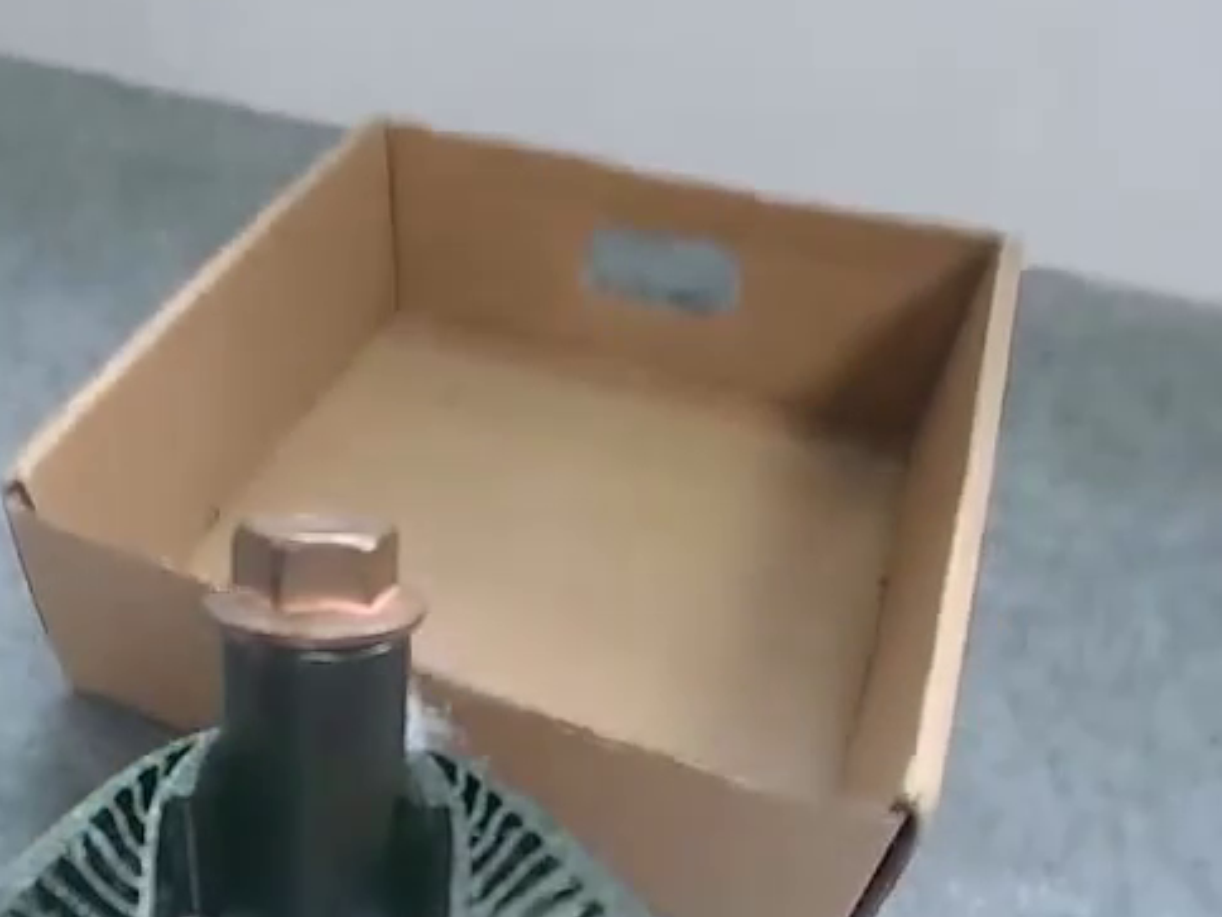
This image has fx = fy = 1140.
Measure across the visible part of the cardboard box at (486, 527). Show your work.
Physical span ≈ 19.5 cm
Endpoints: (30, 442), (966, 618)
Apparent span = √((966 - 30)² + (618 - 442)²) = 952 px
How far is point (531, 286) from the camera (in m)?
0.367
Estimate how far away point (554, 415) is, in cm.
36.8
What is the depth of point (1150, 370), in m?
0.393
